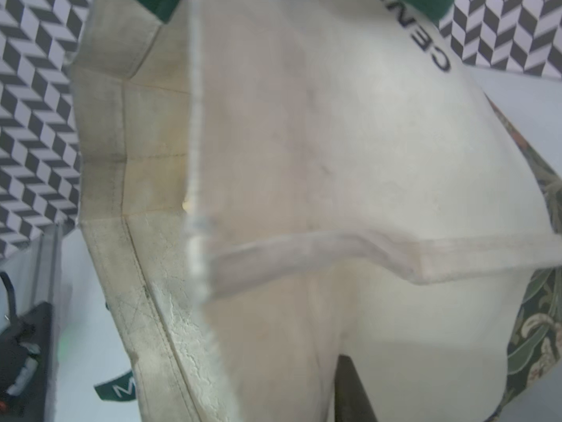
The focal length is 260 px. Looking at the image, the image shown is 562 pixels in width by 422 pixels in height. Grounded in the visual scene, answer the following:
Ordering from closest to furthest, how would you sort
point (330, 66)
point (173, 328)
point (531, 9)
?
point (330, 66) < point (173, 328) < point (531, 9)

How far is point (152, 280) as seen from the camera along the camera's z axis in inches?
9.35

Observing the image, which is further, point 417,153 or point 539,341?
point 539,341

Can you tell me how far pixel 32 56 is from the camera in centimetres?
41.8

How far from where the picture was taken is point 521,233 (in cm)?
12.3

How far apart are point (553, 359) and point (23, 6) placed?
683 mm

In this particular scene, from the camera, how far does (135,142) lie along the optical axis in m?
0.23

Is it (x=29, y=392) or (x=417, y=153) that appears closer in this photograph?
(x=417, y=153)

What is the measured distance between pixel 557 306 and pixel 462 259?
116mm

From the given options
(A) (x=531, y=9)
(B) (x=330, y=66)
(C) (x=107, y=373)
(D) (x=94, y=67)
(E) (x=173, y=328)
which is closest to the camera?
(B) (x=330, y=66)

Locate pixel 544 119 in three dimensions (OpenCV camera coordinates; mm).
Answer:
(318, -102, 312)

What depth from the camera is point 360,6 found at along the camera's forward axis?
11.1 centimetres

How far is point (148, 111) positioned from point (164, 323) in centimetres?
16.4

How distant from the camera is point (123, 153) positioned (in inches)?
9.01

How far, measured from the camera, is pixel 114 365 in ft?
0.95

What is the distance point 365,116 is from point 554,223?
0.13m

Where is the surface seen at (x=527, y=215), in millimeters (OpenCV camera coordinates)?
(123, 2, 128)

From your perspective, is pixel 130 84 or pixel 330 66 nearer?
pixel 330 66

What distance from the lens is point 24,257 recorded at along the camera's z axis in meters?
0.47

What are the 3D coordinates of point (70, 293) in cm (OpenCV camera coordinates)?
(-29.7, 11.0, 37.9)

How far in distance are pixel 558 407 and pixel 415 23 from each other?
0.23 m

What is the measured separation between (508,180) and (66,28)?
0.59 m

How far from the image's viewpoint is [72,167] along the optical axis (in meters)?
0.51
